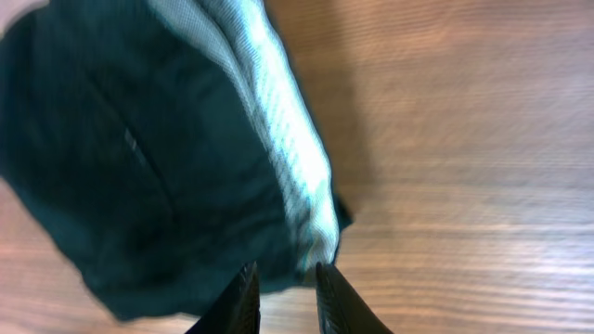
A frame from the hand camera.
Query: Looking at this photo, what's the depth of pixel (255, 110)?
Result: 217 mm
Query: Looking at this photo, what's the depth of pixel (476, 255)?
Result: 214 mm
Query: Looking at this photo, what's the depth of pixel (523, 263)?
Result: 207 mm
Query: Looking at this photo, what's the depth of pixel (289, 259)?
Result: 238 mm
